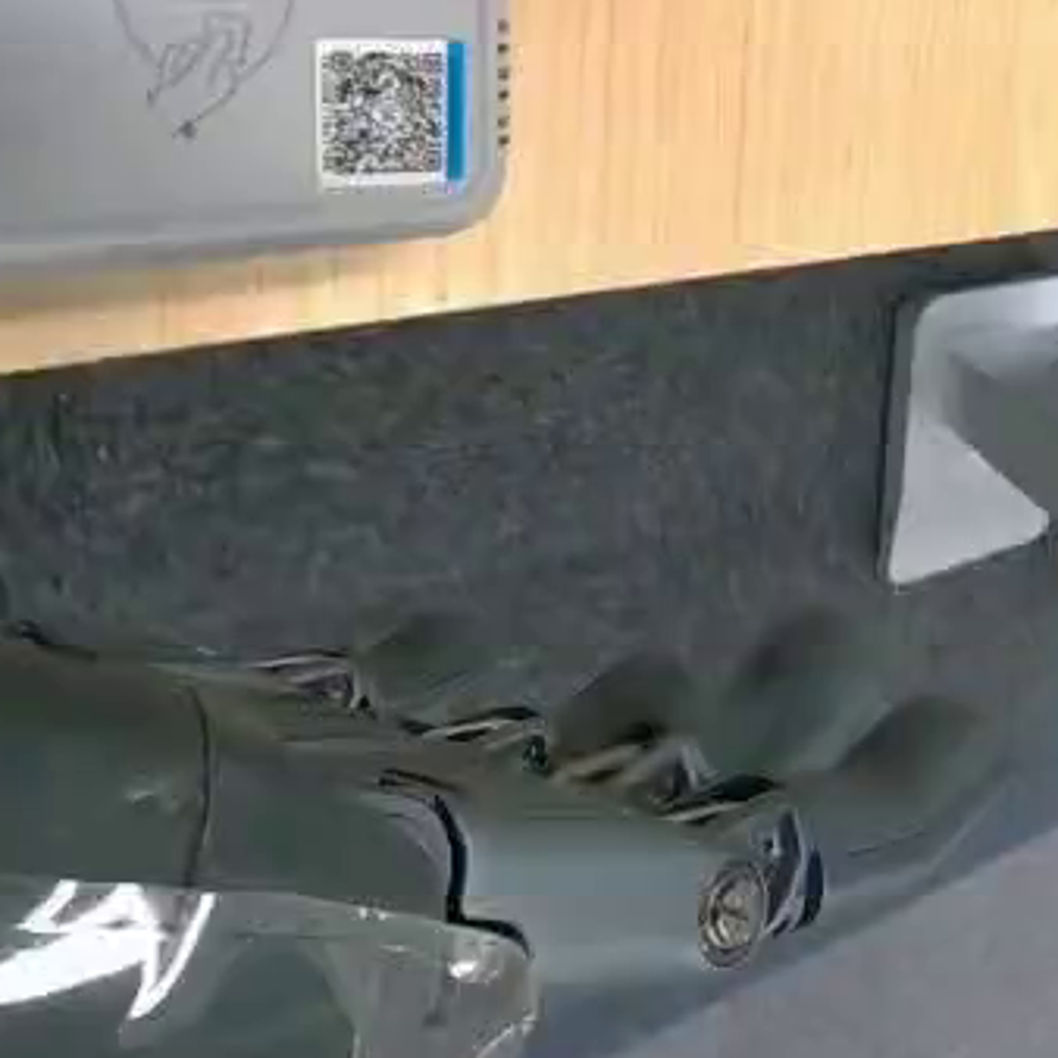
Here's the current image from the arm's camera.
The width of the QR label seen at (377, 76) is 0.020 m.
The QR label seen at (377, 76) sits 0.205 m from the camera.
